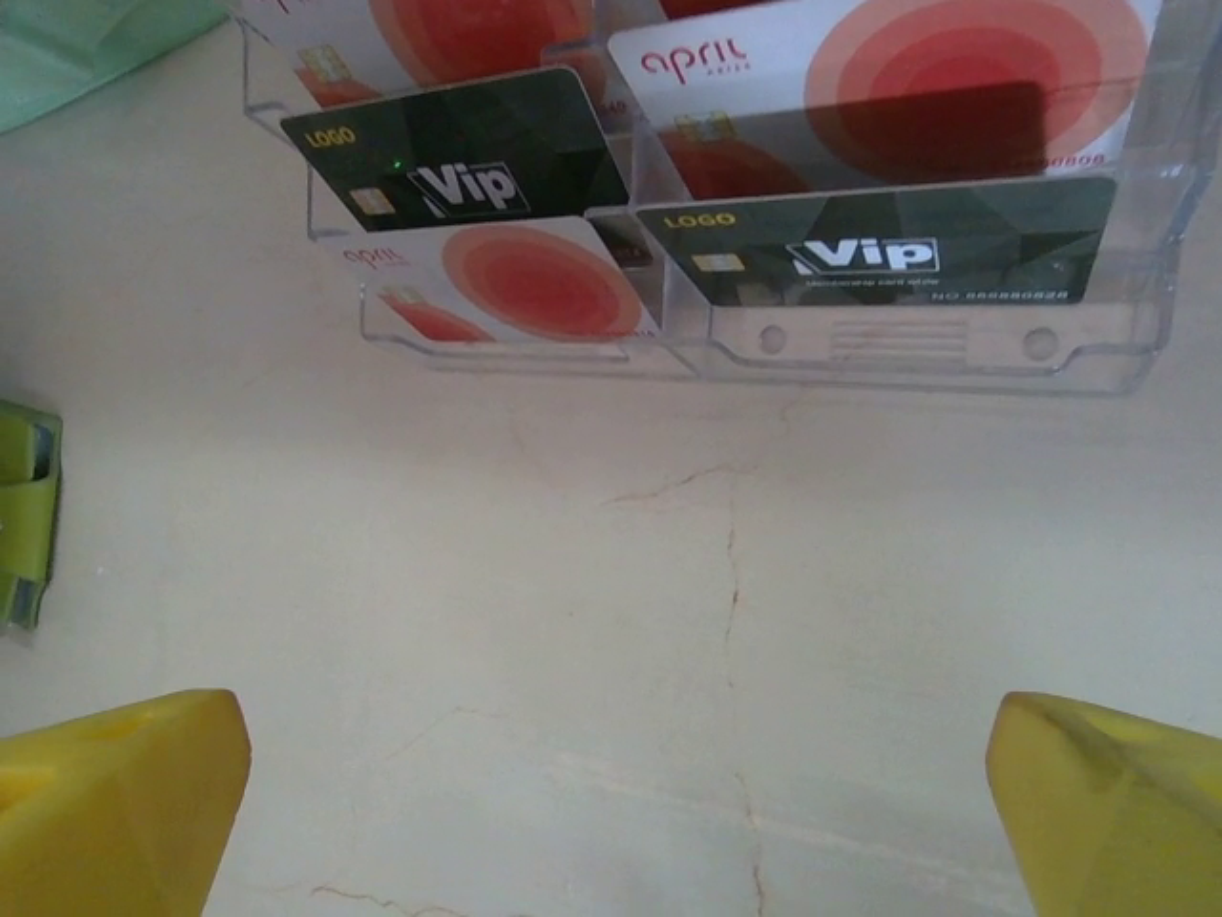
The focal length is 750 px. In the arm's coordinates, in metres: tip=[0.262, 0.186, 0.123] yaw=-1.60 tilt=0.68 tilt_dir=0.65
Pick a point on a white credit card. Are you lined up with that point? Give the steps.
White credit card: pixel (791, 96)
Going straight down, the gripper lands at: (810, 608)
Error right in the picture ≈ 0.009 m (as if seen from straight overhead; perspective puts the point's pixel left of the landing spot)
Error up in the picture ≈ 0.103 m
Picture right, in the arm's axes = (cos(yaw), sin(yaw)) = (cos(-1.60), sin(-1.60)) = (-0.029, -1.000)
Picture up, in the arm's axes = (-sin(yaw), cos(yaw)) = (1.000, -0.029)
Move = error right × picture right + error up × picture up = 0.009 × (-0.029, -1.000) + 0.103 × (1.000, -0.029) = (0.103, -0.012) m
Goal = tip + move = (0.262, 0.186) + (0.103, -0.012) = (0.365, 0.174) m
Length of the move = √(0.103² + (-0.012)²) = 0.104 m
Lined up (within 0.02 m)? 0.104 ≥ 0.02, so no
